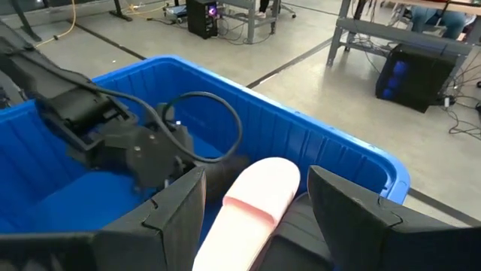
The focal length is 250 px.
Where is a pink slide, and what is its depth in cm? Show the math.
Position in the image: (258, 199)
Edges: (222, 204), (271, 233)
Size in pixels = sqrt((271 - 222)**2 + (233 - 204)**2) = 57 px
True size ~ 9.1 cm
Depth = focal length * true size / size in pixels = 250 * 9.1 / 57 = 39.9 cm
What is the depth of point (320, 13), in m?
4.704
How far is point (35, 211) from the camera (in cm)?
48.9
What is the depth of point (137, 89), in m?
0.576
